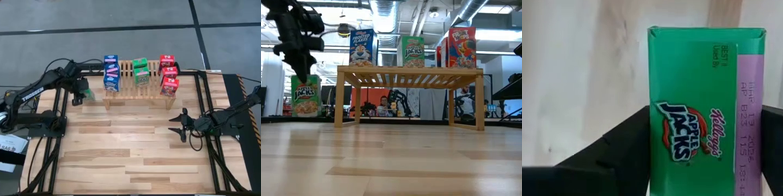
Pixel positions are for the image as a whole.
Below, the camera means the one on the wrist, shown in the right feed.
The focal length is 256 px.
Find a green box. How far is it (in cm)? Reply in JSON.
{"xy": [707, 117], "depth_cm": 8.6}
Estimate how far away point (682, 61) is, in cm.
8.5
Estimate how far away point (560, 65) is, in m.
0.256
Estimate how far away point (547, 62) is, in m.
0.258
